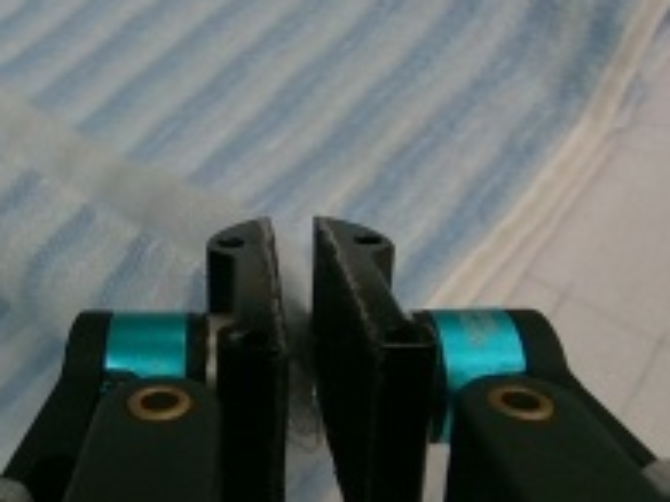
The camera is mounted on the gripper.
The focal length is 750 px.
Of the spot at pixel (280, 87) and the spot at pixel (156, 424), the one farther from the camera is the spot at pixel (280, 87).
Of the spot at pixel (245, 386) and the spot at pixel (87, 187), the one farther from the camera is the spot at pixel (87, 187).
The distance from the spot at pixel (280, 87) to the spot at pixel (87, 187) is 7.1 centimetres.
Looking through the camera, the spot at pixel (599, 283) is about 16.8 centimetres away.
